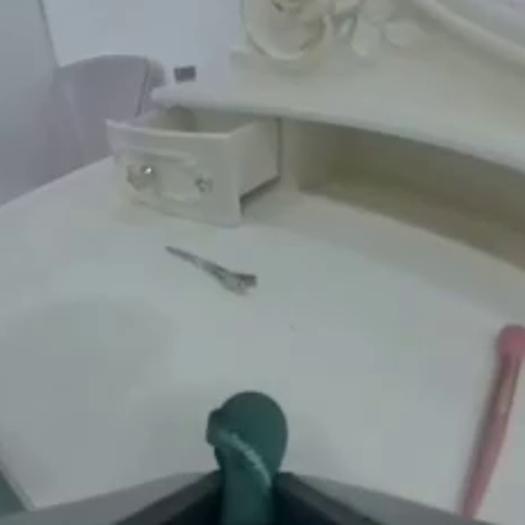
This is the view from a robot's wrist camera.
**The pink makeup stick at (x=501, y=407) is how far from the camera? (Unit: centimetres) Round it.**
15 centimetres

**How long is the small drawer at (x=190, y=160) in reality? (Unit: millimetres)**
151 millimetres

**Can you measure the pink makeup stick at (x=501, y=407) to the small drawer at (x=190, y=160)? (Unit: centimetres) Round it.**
26 centimetres

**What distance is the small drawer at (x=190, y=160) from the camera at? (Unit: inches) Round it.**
10 inches

